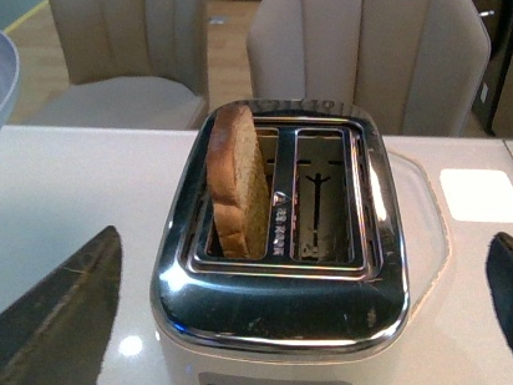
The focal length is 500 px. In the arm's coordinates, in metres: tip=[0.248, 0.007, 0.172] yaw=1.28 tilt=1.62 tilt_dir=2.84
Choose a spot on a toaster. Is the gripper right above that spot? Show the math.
Toaster: at (282, 332)
Going straight down, the gripper lands: below the image
Gap right in the image: about -0.003 m
Gap up in the image: about 0.107 m
Image right, in the arm's axes = (cos(yaw), sin(yaw)) = (cos(1.28), sin(1.28)) = (0.287, 0.958)
Image up, in the arm's axes = (-sin(yaw), cos(yaw)) = (-0.958, 0.287)
Move = gap right * image right + gap up * image up = -0.003 * (0.287, 0.958) + 0.107 * (-0.958, 0.287) = (-0.103, 0.028) m
Target = tip + move = (0.248, 0.007) + (-0.103, 0.028) = (0.145, 0.035) m
Length of the move = sqrt((-0.103)^2 + 0.028^2) = 0.107 m
Lined up (within 0.02 m)? 0.107 >= 0.02, so no
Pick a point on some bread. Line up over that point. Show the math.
Bread: at (235, 182)
Going straight down, the gripper lands: below the image
Gap right in the image: about -0.029 m
Gap up in the image: about 0.197 m
Image right, in the arm's axes = (cos(yaw), sin(yaw)) = (cos(1.28), sin(1.28)) = (0.287, 0.958)
Image up, in the arm's axes = (-sin(yaw), cos(yaw)) = (-0.958, 0.287)
Move = gap right * image right + gap up * image up = -0.029 * (0.287, 0.958) + 0.197 * (-0.958, 0.287) = (-0.197, 0.029) m
Target = tip + move = (0.248, 0.007) + (-0.197, 0.029) = (0.051, 0.036) m
Length of the move = sqrt((-0.197)^2 + 0.029^2) = 0.199 m
Lined up before moving (within 0.02 m)? 0.199 >= 0.02, so no
